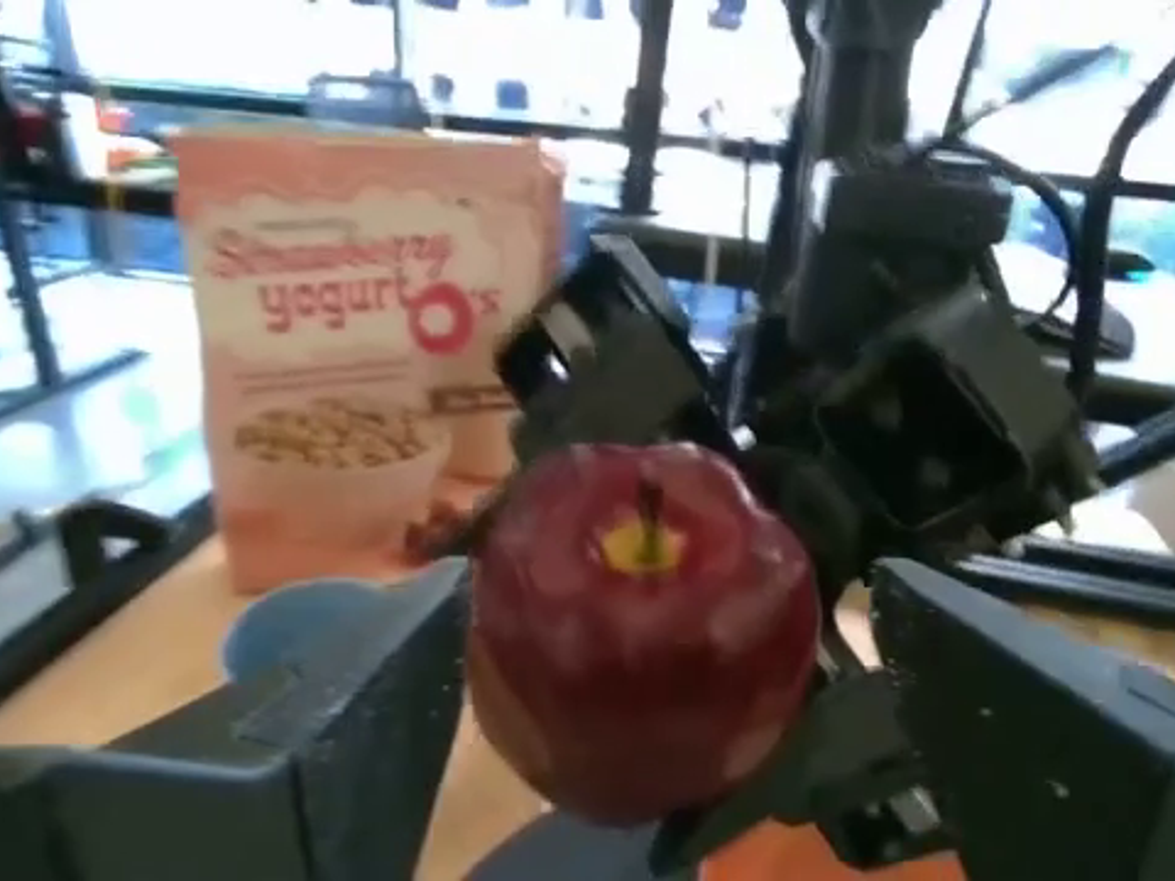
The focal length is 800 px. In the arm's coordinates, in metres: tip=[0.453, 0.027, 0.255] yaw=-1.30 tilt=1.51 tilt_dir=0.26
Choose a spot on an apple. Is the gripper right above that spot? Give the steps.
Apple: pixel (640, 622)
Spot straight below the gripper: (651, 717)
Error right in the image ≈ -0.002 m
Error up in the image ≈ 0.010 m
Image right, in the arm's axes = (cos(yaw), sin(yaw)) = (cos(-1.30), sin(-1.30)) = (0.267, -0.964)
Image up, in the arm's axes = (-sin(yaw), cos(yaw)) = (0.964, 0.267)
Move = error right * image right + error up * image up = -0.002 * (0.267, -0.964) + 0.010 * (0.964, 0.267) = (0.009, 0.005) m
New position = tip + move = (0.453, 0.027) + (0.009, 0.005) = (0.462, 0.032) m
Distance to move = sqrt(0.009^2 + 0.005^2) = 0.010 m
Lined up (within 0.02 m)? 0.010 < 0.02, so yes
